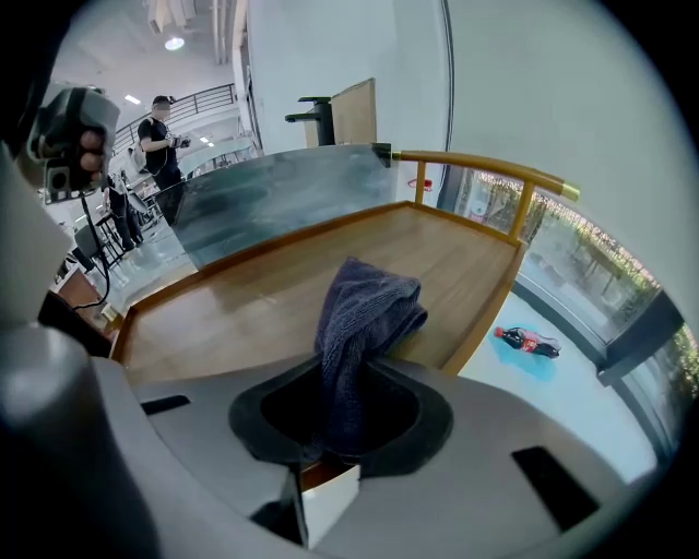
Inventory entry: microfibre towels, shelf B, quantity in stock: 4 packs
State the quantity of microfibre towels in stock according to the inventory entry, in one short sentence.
There are 4 packs of microfibre towels in stock.
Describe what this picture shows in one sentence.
A gripper holds a dark cloth above a wooden cart or tray with a raised rail, while a bottle lies on the floor to the right and a person in dark clothes stands in the background.
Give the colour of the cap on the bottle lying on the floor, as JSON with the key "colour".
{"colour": "red"}
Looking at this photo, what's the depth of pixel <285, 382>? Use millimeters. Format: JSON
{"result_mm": 64}
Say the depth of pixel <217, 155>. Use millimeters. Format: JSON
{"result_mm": 998}
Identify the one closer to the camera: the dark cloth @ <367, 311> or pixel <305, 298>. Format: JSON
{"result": "dark cloth @ <367, 311>"}
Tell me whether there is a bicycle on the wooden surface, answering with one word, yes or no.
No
